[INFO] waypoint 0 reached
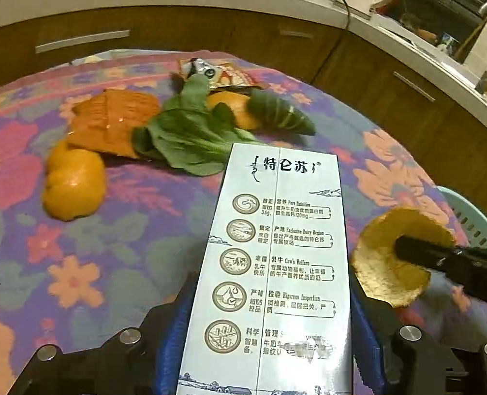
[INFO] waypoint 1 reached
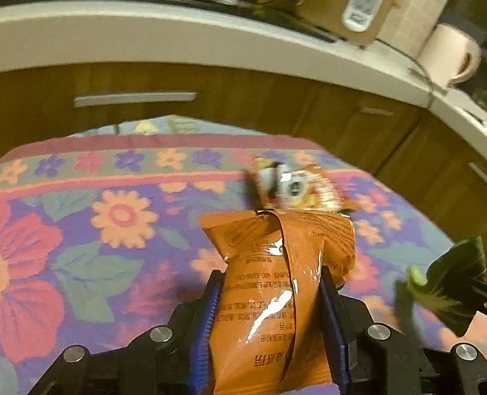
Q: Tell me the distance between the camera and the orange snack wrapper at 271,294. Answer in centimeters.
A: 10
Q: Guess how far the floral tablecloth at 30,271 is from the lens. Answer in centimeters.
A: 15
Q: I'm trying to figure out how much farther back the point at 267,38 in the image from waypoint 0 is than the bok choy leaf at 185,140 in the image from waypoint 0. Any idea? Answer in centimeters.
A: 37
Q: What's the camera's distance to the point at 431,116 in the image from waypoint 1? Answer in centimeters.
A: 68
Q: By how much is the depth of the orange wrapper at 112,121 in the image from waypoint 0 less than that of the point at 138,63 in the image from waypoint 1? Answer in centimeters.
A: 7
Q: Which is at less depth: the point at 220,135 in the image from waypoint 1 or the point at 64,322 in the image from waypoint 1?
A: point at 64,322 in the image from waypoint 1
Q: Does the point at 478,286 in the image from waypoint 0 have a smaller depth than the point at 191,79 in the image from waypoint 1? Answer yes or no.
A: Yes.
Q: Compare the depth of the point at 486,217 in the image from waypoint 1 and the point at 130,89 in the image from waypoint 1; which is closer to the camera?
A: point at 130,89 in the image from waypoint 1
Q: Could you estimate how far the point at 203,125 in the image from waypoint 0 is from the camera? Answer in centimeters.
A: 22
